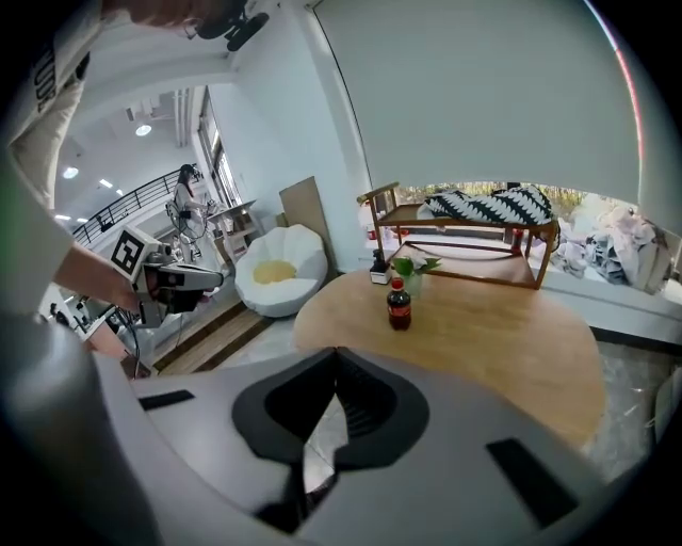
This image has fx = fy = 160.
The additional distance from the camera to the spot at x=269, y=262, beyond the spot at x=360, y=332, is 100.7 cm.
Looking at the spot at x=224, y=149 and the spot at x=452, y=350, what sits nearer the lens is the spot at x=452, y=350.
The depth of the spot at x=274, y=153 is 129.8 cm.
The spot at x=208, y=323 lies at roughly 117.9 cm from the camera.
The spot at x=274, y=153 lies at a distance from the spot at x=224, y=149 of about 172.5 cm.
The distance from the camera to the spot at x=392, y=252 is 105.7 cm.
